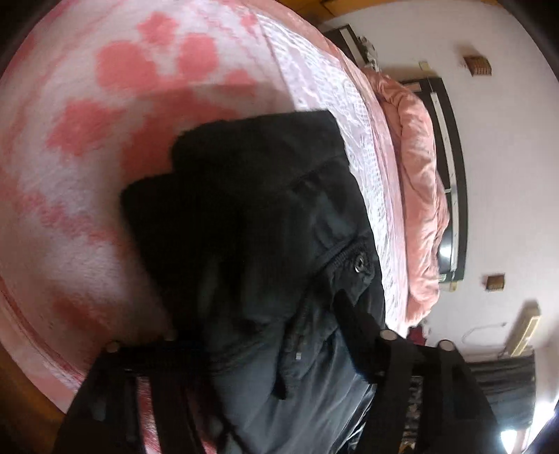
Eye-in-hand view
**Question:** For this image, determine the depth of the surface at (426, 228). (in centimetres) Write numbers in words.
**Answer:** Eighty-one centimetres.

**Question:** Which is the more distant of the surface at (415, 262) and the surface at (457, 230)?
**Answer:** The surface at (457, 230).

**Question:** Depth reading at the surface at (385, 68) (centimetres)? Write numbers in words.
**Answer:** One hundred twenty-one centimetres.

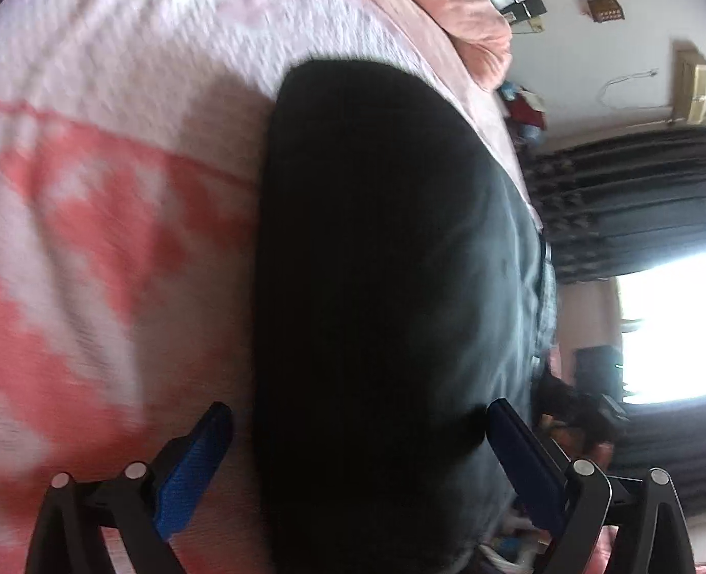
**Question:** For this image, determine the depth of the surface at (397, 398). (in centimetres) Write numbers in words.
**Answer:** Ten centimetres.

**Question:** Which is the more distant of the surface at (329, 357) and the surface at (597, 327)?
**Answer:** The surface at (597, 327).

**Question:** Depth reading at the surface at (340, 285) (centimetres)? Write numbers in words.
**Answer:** Ten centimetres.

